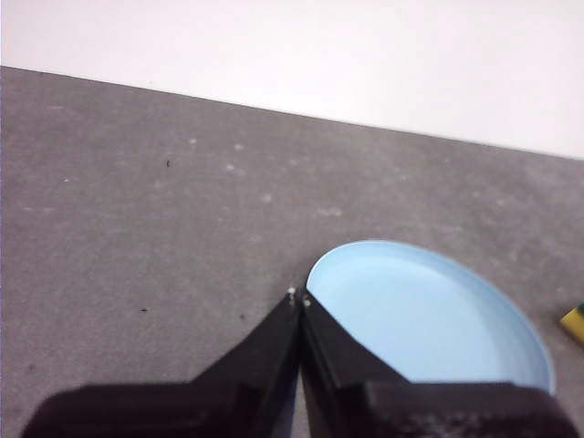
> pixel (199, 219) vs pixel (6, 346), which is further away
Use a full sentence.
Of pixel (199, 219) and pixel (6, 346), the more remote from the camera is pixel (199, 219).
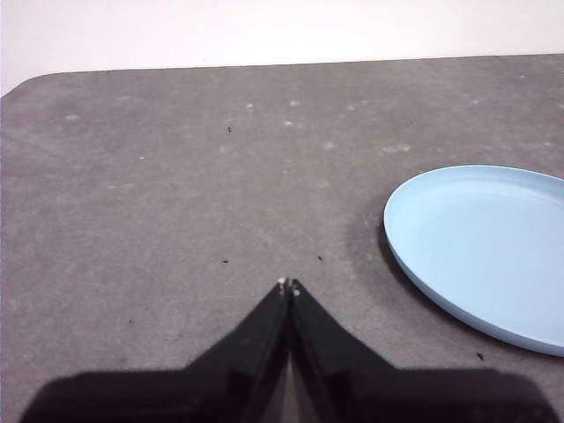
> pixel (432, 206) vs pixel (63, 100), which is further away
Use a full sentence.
Of pixel (432, 206) and pixel (63, 100), the more remote from the camera is pixel (63, 100).
